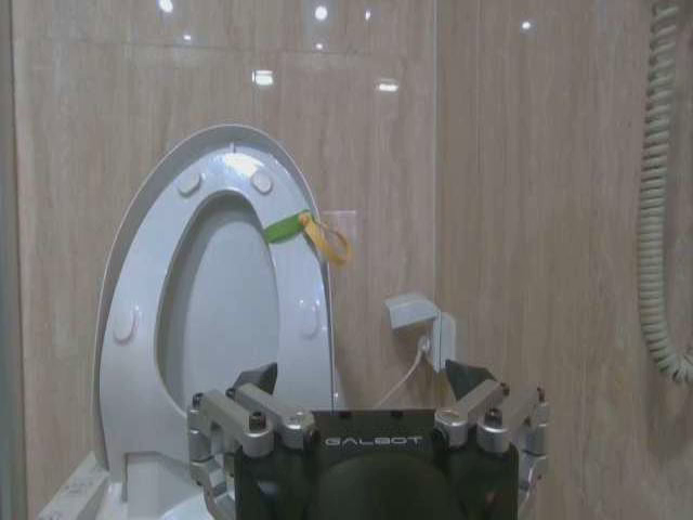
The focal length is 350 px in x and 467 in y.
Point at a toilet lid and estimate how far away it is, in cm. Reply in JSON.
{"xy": [206, 303], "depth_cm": 63.3}
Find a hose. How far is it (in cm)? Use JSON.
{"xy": [677, 365], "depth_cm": 28.9}
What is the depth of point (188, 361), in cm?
61.9
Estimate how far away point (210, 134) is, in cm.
64.6
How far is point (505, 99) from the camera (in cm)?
60.6
